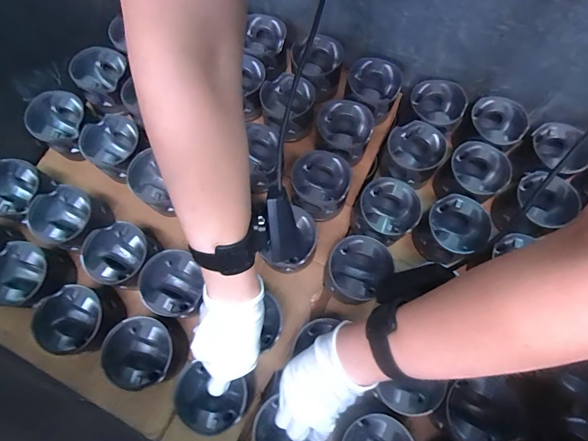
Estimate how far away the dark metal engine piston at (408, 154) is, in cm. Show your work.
Edge pixels: (426, 122), (403, 181)
Real size ≈ 10.4 cm
Apparent size = √((426 - 403)² + (181 - 122)²) = 63 px
Focal length ≈ 350 px
Distance = focal length × real size / apparent size = 350 × 10.4 / 63 = 57.8 cm
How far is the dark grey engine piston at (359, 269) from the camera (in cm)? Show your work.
Edge pixels: (324, 268), (394, 268)
Real size ≈ 10.2 cm
Apparent size = 394 - 324 = 70 px
Distance = focal length × real size / apparent size = 350 × 10.2 / 70 = 51.0 cm
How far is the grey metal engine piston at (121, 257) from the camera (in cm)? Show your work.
Edge pixels: (138, 226), (92, 280)
Real size ≈ 10.5 cm
Apparent size = √((138 - 92)² + (280 - 226)²) = 71 px
Distance = focal length × real size / apparent size = 350 × 10.5 / 71 = 51.8 cm
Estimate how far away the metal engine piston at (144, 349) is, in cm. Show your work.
Edge pixels: (101, 353), (187, 353)
Real size ≈ 11.7 cm
Apparent size = 187 - 101 = 86 px
Distance = focal length × real size / apparent size = 350 × 11.7 / 86 = 47.6 cm
